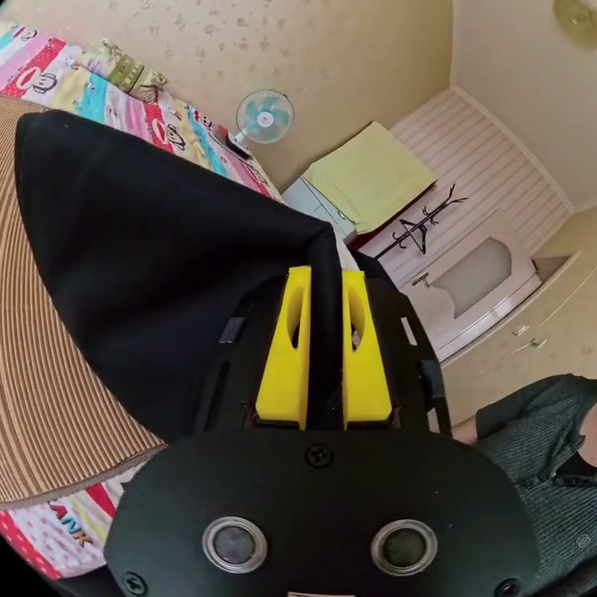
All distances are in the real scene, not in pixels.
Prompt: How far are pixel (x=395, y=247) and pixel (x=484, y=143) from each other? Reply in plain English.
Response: The distance is about 1.83 m.

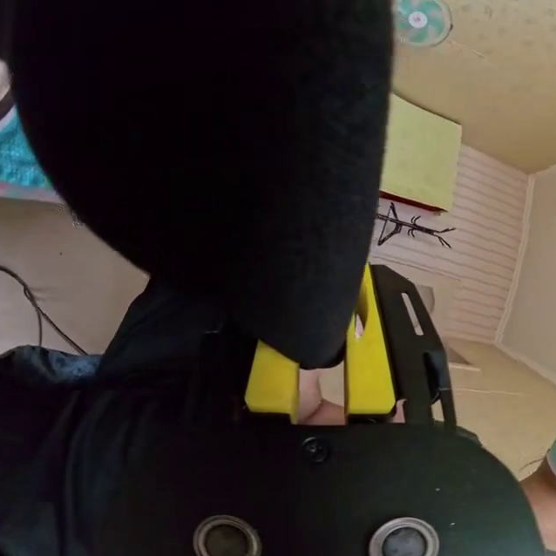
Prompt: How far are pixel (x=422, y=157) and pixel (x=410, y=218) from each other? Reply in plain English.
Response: The distance is about 0.69 m.

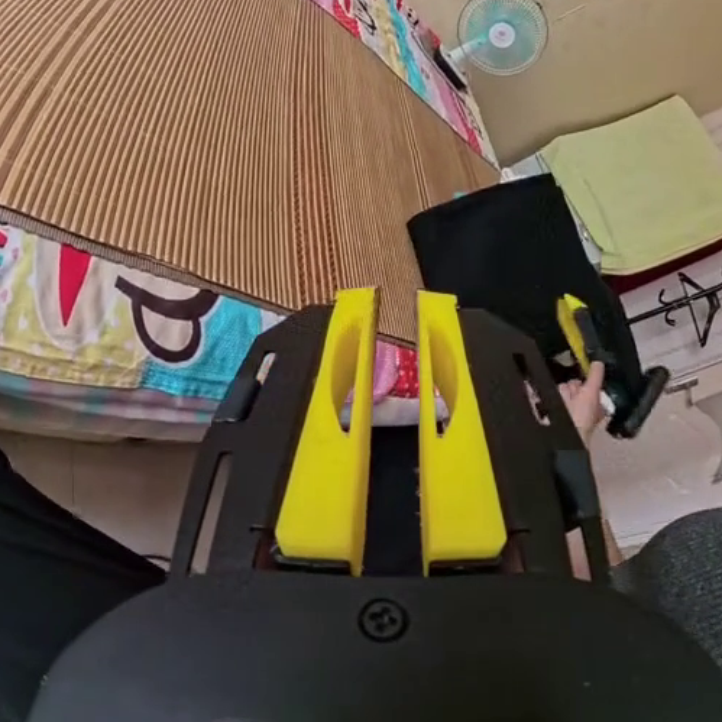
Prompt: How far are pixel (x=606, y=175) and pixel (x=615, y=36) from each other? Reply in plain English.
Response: The distance is about 0.87 m.

